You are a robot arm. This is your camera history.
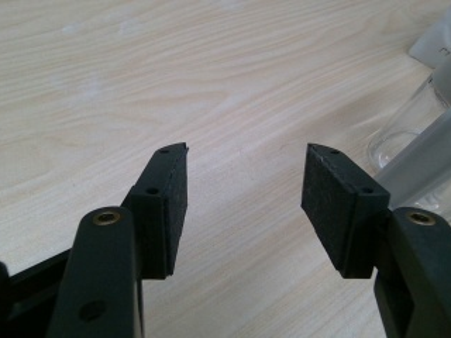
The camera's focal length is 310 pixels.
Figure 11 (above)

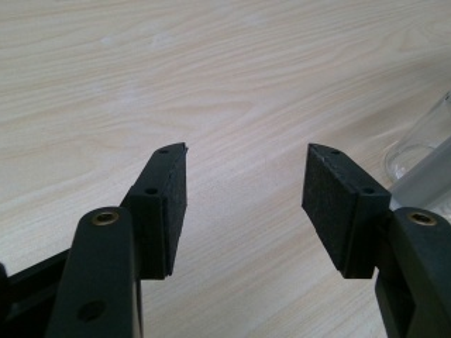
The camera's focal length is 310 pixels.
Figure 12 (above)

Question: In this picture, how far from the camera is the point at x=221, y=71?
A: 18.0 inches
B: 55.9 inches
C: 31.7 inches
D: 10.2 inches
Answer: D

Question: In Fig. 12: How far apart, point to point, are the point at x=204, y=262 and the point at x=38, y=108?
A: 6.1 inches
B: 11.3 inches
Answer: A

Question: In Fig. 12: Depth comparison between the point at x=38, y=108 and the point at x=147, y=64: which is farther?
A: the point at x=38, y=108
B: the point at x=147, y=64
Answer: B

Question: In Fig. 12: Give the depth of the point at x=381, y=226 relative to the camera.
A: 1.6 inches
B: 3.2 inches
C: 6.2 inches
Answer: B

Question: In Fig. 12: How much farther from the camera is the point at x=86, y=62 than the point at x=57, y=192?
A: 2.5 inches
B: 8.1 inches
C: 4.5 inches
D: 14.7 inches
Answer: A

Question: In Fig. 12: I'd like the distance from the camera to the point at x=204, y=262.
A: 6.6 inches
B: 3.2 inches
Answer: A

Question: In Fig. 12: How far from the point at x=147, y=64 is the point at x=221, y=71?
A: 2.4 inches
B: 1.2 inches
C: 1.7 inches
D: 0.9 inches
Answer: A

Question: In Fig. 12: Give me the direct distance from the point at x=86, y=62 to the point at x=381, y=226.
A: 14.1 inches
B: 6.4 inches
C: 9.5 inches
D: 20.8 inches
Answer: C

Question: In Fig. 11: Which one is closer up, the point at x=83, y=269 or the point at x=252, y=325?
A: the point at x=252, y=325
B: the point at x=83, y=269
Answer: B

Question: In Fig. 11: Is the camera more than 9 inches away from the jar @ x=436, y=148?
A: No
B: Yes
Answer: A

